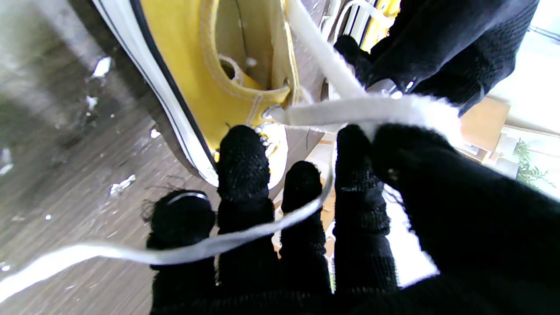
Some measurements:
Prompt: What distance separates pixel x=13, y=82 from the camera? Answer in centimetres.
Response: Somewhere near 8 cm.

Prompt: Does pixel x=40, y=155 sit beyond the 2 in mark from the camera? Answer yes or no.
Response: yes

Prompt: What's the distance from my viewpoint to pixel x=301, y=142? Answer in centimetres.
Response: I'd say 45 cm.

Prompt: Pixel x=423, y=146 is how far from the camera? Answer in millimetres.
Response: That's 68 mm.

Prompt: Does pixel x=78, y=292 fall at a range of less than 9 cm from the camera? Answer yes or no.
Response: no

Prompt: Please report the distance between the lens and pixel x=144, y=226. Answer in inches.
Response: 7 in.

